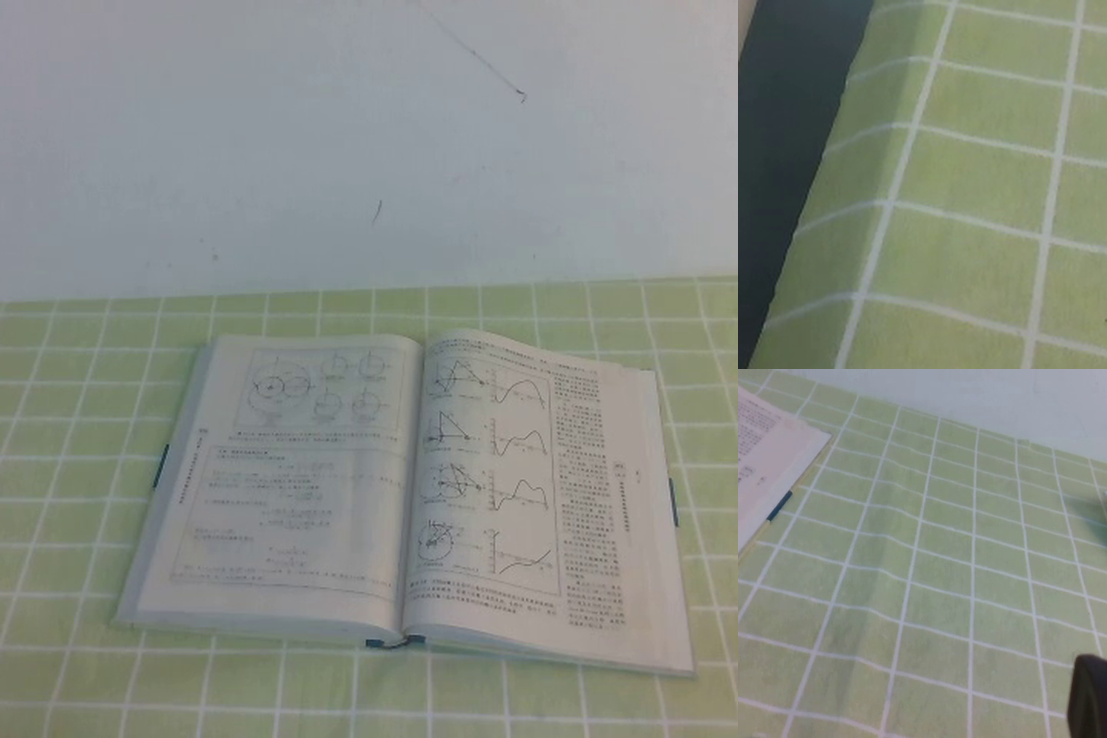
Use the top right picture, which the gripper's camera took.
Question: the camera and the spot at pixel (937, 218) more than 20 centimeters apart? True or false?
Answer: true

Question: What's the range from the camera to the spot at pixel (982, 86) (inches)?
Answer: 14.9 inches

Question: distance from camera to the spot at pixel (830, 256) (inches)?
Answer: 12.5 inches

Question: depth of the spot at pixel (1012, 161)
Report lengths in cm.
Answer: 35.1 centimeters

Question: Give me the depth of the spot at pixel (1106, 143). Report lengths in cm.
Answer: 36.3 centimeters

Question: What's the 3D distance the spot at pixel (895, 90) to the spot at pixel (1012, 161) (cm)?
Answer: 4.9 centimeters

